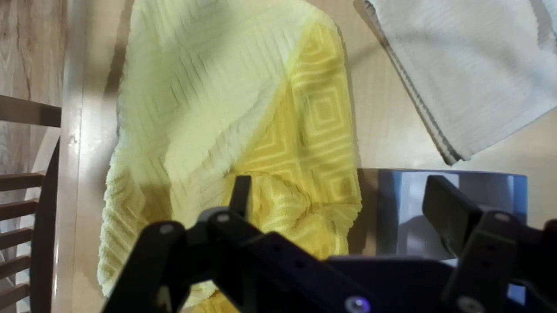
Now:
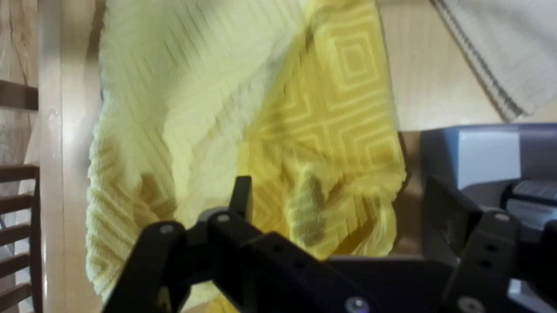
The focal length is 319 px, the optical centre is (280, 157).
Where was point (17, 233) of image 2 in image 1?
[19, 237]
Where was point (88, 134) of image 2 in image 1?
[101, 160]
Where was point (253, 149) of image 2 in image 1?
hidden
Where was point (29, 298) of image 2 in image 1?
[27, 297]
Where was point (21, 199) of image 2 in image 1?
[26, 205]
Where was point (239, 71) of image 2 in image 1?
[231, 114]
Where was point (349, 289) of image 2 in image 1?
on the gripper
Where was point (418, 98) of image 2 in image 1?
[377, 141]
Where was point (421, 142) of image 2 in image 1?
[378, 179]
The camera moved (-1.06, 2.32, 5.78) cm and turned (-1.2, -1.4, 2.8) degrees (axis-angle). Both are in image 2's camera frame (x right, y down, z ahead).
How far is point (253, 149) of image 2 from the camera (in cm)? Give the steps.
In image 1: hidden, so can't triangulate
Depth: about 25.1 cm
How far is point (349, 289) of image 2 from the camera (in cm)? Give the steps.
In image 1: it moves with the camera, so can't triangulate
Depth: about 7.4 cm
